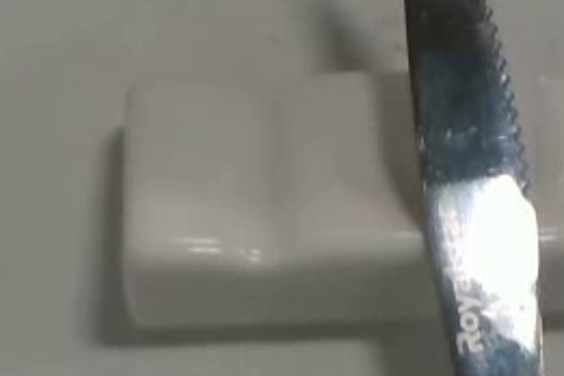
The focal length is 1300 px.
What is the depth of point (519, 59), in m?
0.246
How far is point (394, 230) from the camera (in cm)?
20.5
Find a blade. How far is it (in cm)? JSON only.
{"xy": [478, 215], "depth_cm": 20.4}
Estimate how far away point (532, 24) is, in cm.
25.0
